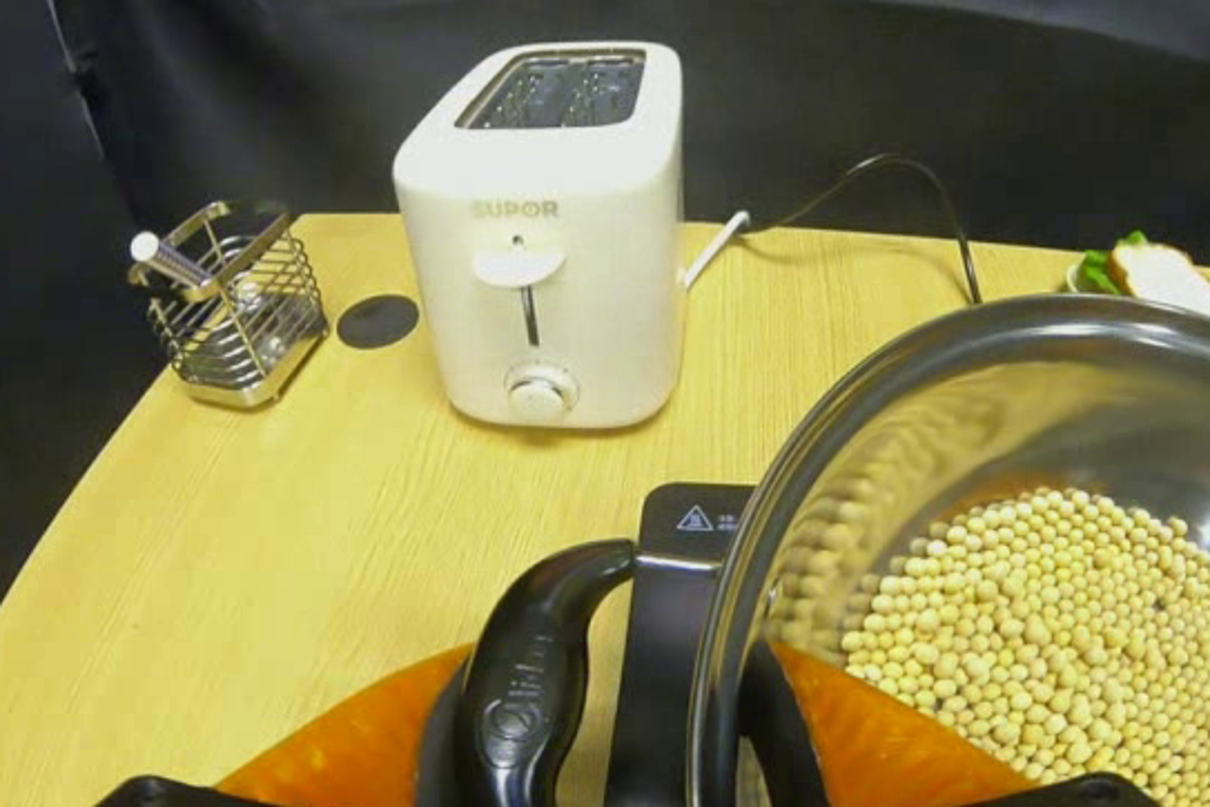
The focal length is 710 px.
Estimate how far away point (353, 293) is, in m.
0.466
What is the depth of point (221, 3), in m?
0.466
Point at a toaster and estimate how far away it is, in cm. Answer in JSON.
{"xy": [535, 168], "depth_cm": 26.7}
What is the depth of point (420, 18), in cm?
49.8
